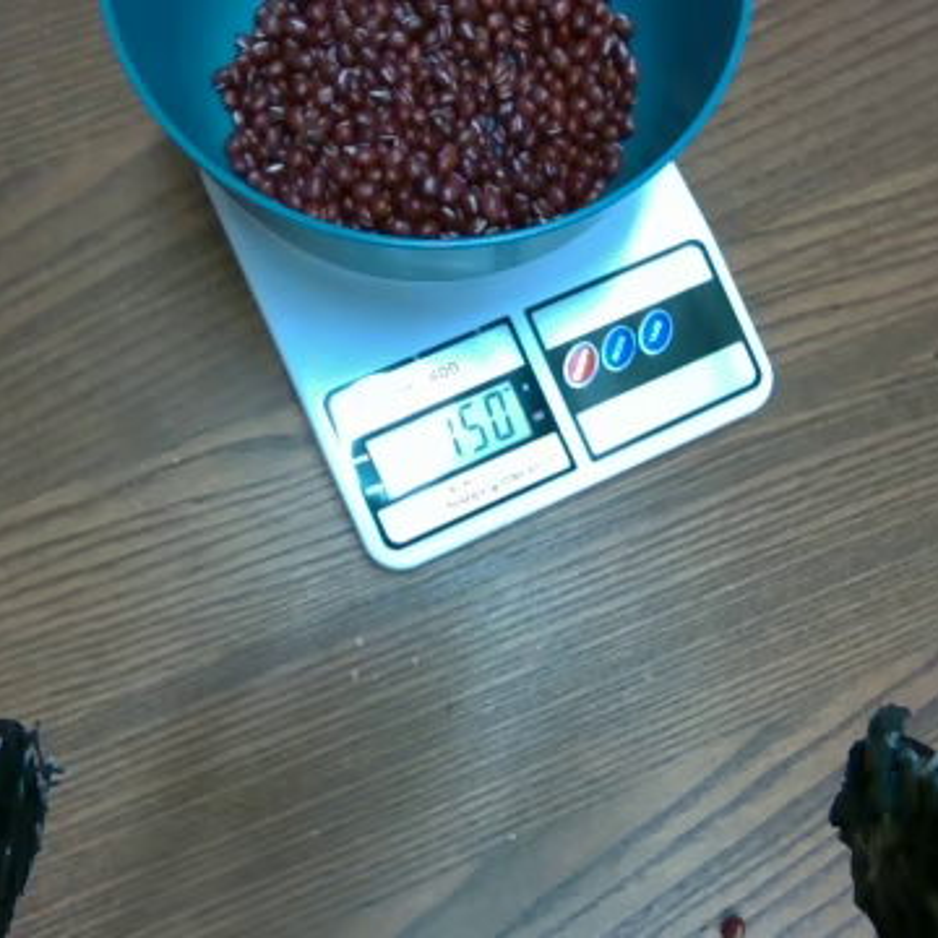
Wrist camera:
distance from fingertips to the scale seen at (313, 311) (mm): 209
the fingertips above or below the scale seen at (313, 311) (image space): below
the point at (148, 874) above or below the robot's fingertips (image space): below
